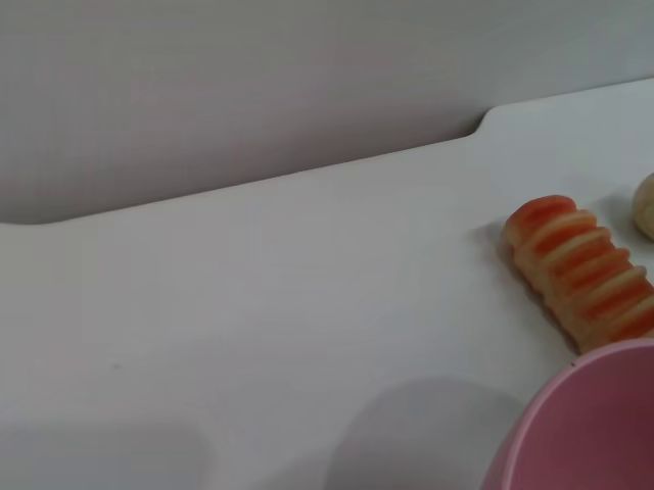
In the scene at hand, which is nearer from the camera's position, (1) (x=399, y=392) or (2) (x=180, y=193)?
(1) (x=399, y=392)

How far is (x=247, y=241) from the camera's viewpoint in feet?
1.12

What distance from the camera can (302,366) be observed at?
0.30 m

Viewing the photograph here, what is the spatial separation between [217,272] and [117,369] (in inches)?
2.87

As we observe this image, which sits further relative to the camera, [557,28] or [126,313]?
[557,28]

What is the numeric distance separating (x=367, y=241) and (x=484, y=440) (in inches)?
5.03

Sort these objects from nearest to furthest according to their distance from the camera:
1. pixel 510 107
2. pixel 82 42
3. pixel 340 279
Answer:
pixel 82 42, pixel 340 279, pixel 510 107

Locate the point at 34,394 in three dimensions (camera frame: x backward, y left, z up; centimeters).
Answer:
(-25.5, 11.6, -6.0)

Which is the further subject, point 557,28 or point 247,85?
point 557,28

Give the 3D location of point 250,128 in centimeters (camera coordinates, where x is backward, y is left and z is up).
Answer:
(-37.3, 4.1, 7.2)

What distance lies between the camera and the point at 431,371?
0.32 meters

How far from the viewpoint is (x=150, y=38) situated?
29.2 cm

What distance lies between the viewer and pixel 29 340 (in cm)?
27.0

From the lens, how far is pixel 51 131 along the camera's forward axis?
30.1 cm

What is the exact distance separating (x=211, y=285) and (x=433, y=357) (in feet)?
0.40

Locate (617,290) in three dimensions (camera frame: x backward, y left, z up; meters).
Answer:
(-0.335, -0.158, -0.023)

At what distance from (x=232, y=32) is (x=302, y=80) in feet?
0.21

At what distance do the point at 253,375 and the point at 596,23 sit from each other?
15.86 inches

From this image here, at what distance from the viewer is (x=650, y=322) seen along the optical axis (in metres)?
0.32

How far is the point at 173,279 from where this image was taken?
0.31 meters

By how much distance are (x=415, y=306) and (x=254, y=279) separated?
3.53 inches

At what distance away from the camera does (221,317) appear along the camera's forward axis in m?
0.30

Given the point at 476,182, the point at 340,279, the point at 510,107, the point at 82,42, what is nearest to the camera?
the point at 82,42
